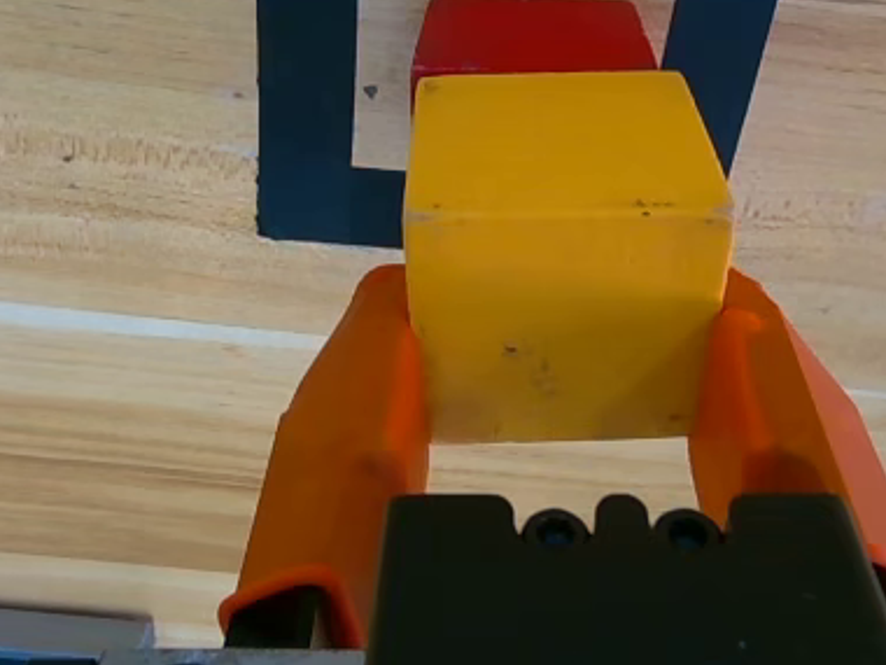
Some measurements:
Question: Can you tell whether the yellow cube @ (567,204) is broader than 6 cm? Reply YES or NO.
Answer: NO

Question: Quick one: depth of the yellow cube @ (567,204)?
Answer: 11.6 cm

